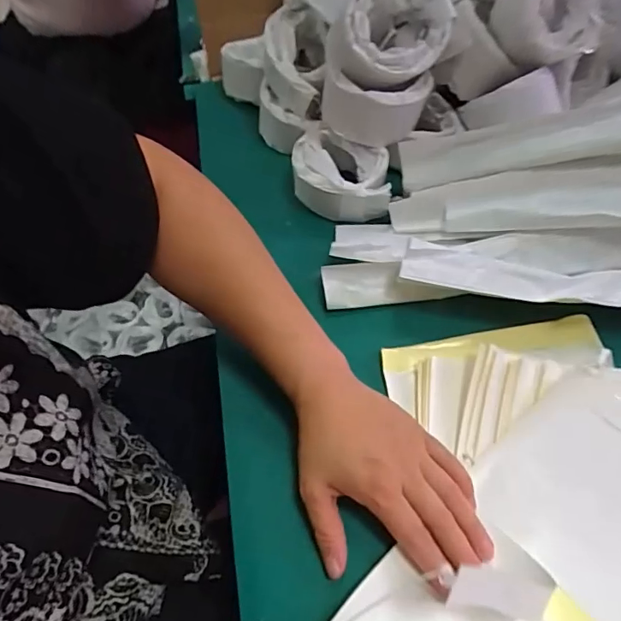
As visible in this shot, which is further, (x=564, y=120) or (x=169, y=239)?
(x=564, y=120)

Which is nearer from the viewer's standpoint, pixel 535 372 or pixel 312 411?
pixel 312 411

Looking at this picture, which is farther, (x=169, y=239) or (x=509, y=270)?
(x=509, y=270)

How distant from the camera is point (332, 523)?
314 millimetres

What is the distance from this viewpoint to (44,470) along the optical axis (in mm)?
233

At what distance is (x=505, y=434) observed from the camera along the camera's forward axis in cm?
35.9

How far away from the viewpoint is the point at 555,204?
42.0cm

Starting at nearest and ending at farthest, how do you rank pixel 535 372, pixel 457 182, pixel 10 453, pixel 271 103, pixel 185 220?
1. pixel 10 453
2. pixel 185 220
3. pixel 535 372
4. pixel 457 182
5. pixel 271 103

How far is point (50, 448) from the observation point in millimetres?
238

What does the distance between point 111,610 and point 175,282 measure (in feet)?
0.79

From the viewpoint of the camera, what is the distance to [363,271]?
42.3 cm

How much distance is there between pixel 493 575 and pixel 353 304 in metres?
0.23

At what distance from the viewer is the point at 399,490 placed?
1.012 ft

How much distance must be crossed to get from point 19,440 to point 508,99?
48.9cm

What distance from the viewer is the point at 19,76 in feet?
2.02

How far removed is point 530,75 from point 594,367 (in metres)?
0.28

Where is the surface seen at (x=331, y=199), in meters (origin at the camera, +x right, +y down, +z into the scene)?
(0.021, -0.108, 0.475)

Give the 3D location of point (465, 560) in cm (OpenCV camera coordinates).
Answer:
(9.6, 15.6, 30.2)

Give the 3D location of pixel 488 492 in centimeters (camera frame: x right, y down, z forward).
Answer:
(12.6, 12.9, 34.4)

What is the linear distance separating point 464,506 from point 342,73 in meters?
0.38

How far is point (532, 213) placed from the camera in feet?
1.39

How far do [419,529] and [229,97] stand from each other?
1.785 ft

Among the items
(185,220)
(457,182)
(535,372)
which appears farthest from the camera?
(457,182)
